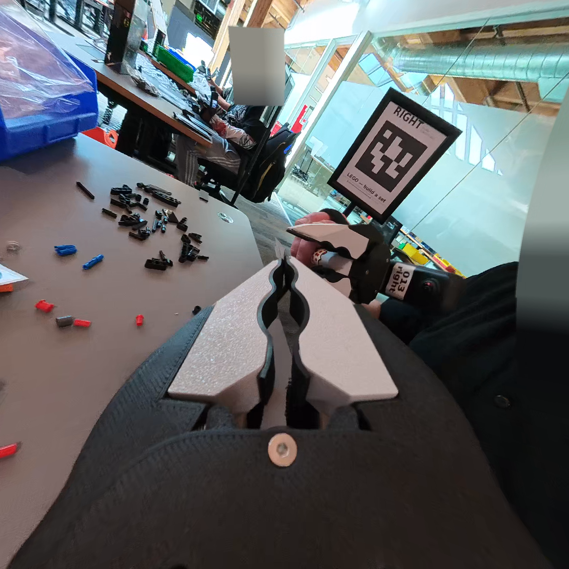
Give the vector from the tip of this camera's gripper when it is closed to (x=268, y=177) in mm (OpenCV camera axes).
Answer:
(-134, -892, 1865)

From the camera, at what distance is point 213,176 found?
6.209ft

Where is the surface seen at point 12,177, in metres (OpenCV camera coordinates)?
(-0.295, -0.116, 0.259)

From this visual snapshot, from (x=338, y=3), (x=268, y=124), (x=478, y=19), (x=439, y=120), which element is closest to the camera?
(x=439, y=120)

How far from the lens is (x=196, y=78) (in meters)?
2.08

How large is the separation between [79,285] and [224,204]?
1.267 ft

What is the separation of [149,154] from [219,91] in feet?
2.85

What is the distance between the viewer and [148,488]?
4.4 centimetres

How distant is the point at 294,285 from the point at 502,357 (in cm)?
31.1

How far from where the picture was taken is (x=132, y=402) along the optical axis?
6.2cm

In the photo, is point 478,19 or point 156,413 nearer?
point 156,413

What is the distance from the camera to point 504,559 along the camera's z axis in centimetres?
3.7

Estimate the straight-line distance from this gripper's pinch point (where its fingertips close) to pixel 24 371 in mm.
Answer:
182

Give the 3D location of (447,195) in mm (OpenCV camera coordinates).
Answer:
(1209, -656, 1765)

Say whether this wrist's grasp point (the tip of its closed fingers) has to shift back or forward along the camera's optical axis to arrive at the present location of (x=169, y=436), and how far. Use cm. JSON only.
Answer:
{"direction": "back", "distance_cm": 9.7}

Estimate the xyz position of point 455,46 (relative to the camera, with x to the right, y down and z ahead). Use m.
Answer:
(2.027, -2.823, 2.827)

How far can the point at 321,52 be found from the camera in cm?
444.5

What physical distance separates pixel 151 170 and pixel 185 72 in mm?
2327

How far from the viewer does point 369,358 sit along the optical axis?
0.241 feet

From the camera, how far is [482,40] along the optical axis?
2.62 m

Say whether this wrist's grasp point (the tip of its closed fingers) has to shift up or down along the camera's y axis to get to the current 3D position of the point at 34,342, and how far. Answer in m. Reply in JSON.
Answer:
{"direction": "down", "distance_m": 0.056}

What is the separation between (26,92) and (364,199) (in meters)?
0.79

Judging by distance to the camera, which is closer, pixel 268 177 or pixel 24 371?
pixel 24 371

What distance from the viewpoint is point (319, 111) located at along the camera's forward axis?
3.58m

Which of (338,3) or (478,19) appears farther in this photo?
(338,3)

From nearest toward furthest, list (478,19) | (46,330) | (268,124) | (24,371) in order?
1. (24,371)
2. (46,330)
3. (268,124)
4. (478,19)

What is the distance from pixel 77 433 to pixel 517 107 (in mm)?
4494
